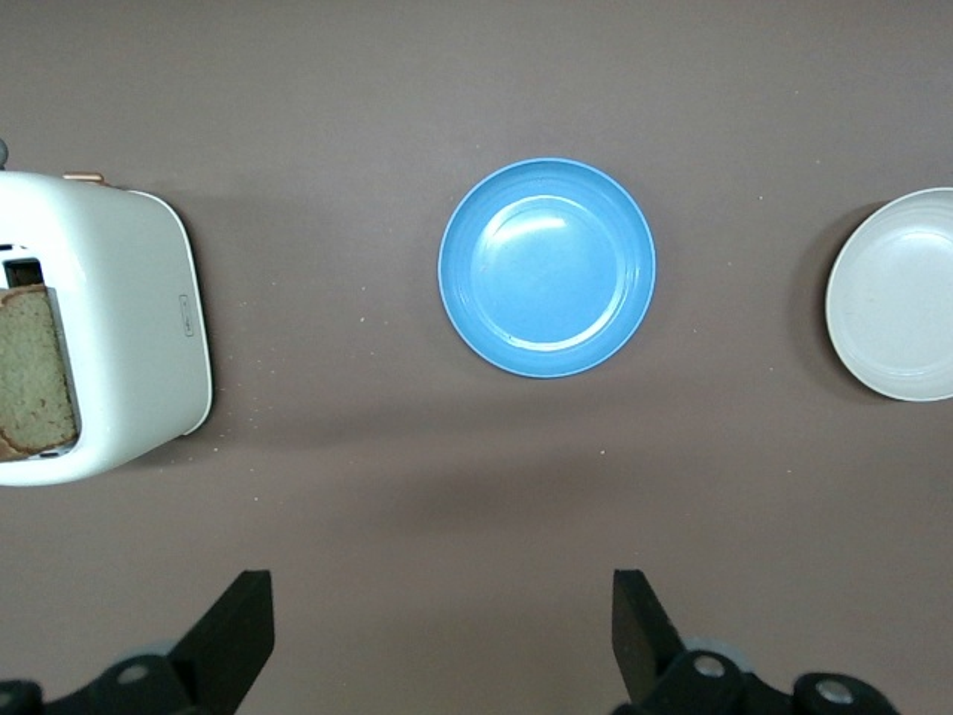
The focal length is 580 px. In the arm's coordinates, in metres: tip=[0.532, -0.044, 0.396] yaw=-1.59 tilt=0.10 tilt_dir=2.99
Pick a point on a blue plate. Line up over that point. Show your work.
Blue plate: pixel (547, 252)
Spot straight below the gripper: (476, 351)
Gap right in the image ≈ 0.068 m
Gap up in the image ≈ 0.094 m
Image right, in the arm's axes = (cos(yaw), sin(yaw)) = (cos(-1.59), sin(-1.59)) = (-0.019, -1.000)
Image up, in the arm's axes = (-sin(yaw), cos(yaw)) = (1.000, -0.019)
Move = gap right * image right + gap up * image up = 0.068 * (-0.019, -1.000) + 0.094 * (1.000, -0.019) = (0.093, -0.070) m
Goal = tip + move = (0.532, -0.044) + (0.093, -0.070) = (0.625, -0.114) m
Distance to move = sqrt(0.093^2 + (-0.070)^2) = 0.116 m
Already lined up (within 0.02 m)? 0.116 >= 0.02, so no
